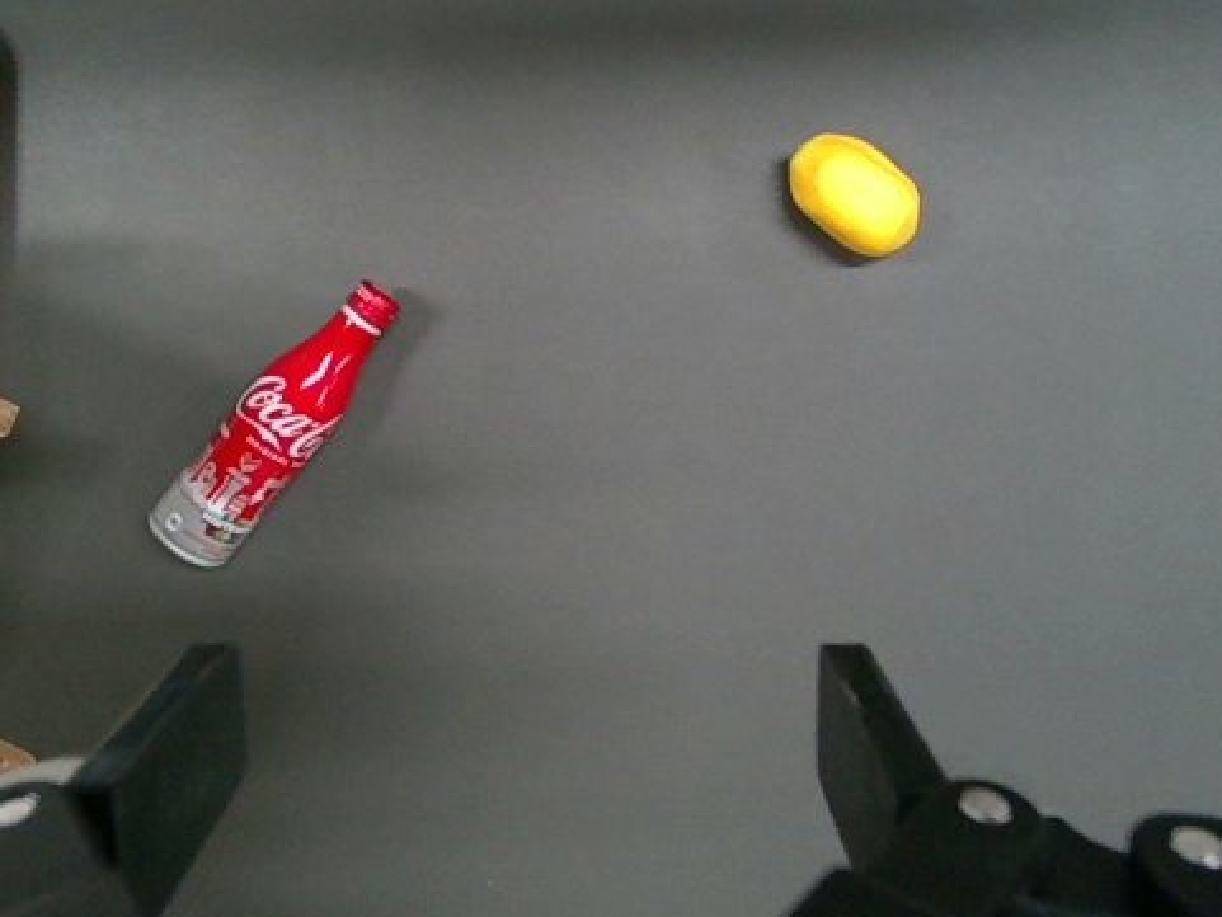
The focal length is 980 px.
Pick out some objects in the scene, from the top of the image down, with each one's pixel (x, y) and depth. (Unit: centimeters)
yellow lemon: [862, 199]; 55.3 cm
red Coca-Cola bottle: [288, 412]; 55.9 cm

